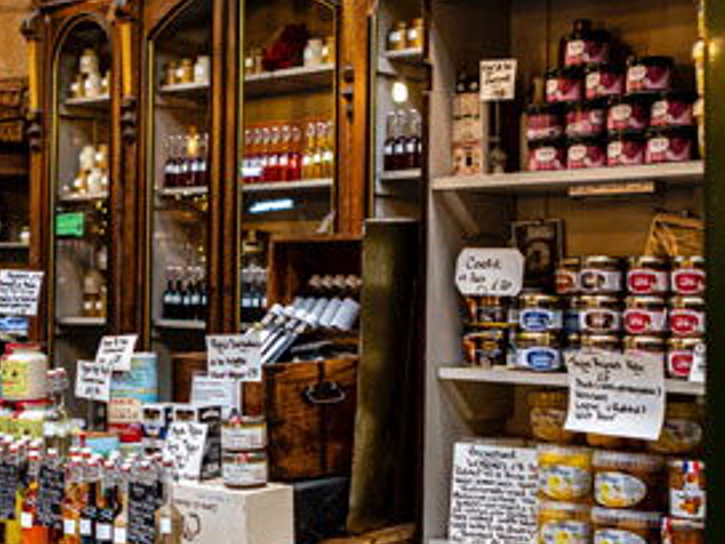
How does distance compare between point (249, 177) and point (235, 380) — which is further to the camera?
point (249, 177)

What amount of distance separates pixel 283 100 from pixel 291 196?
421mm

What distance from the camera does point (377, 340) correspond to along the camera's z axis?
3444 mm

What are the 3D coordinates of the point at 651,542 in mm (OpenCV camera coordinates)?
(600, 567, 3100)

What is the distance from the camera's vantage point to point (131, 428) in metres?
3.64

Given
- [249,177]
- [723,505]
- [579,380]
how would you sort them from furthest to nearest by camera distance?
1. [249,177]
2. [579,380]
3. [723,505]

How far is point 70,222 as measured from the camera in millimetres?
6005

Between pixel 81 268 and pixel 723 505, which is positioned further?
pixel 81 268

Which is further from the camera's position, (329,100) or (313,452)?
(329,100)

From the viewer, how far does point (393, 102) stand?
4.81 metres

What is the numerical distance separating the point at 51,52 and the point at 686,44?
332cm

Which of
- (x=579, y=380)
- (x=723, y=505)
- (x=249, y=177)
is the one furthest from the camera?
(x=249, y=177)

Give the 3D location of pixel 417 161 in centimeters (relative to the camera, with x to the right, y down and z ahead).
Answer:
(18, -37, 471)

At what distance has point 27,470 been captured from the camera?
314 centimetres

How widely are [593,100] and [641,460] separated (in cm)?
80

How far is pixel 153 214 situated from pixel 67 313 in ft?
2.55

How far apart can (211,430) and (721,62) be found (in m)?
1.58

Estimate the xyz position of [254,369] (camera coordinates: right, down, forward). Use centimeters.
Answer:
(-27, 24, 349)

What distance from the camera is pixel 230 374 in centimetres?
355

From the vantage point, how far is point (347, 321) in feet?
13.1

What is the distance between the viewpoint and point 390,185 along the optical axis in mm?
4758

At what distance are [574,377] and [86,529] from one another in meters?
1.09

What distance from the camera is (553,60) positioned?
12.2 ft
